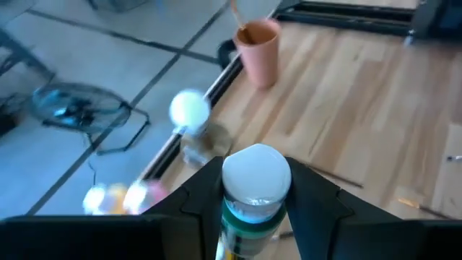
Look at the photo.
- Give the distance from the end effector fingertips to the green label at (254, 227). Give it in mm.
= 24
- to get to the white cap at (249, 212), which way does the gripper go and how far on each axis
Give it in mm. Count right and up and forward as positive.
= [-4, -4, -24]
